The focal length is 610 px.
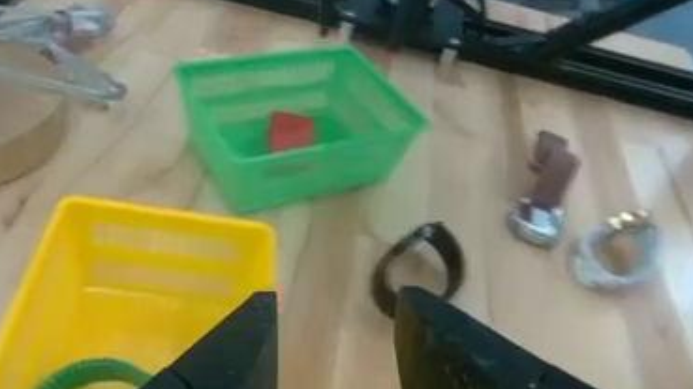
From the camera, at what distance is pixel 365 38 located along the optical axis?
2.092ft

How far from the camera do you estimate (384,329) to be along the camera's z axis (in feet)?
1.19

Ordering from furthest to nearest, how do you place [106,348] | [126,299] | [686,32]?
[686,32]
[126,299]
[106,348]

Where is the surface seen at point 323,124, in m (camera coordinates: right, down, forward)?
(-0.020, -0.057, 0.500)

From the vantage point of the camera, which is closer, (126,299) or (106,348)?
(106,348)

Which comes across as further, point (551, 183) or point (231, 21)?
point (231, 21)

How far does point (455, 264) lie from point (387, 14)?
333 millimetres

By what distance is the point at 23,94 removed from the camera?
0.39 meters

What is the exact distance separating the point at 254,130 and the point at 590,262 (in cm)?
25.7

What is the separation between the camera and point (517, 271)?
1.396ft

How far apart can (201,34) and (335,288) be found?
12.46 inches

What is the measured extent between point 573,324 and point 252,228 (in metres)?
0.22

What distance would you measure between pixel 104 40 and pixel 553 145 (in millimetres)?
398

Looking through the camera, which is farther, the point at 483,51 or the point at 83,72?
the point at 483,51

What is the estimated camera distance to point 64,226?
0.965 feet

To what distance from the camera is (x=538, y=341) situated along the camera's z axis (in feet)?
1.26

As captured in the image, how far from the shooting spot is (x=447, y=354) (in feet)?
0.27

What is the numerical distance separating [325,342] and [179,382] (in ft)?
0.93

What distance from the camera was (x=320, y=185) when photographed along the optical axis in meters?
0.42

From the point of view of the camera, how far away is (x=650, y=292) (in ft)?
1.45

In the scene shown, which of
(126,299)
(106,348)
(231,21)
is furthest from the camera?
(231,21)

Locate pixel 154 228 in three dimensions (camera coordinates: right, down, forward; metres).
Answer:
(-0.101, 0.018, 0.311)

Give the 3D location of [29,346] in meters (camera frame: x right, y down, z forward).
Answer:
(-0.141, 0.068, 0.255)
